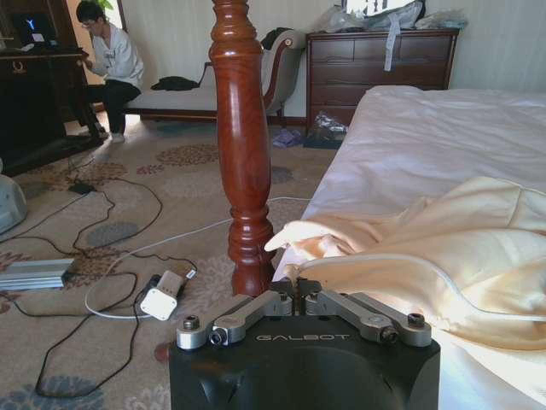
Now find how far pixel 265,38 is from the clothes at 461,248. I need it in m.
I'd say 3.21 m.
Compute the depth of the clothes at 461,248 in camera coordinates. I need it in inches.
The camera is 10 in from the clothes at 461,248.
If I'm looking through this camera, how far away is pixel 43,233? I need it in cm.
Around 168 cm.
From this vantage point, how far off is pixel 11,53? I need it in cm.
Approximately 232 cm.
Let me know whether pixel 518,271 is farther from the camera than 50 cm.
Nope.
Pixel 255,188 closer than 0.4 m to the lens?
Nope.
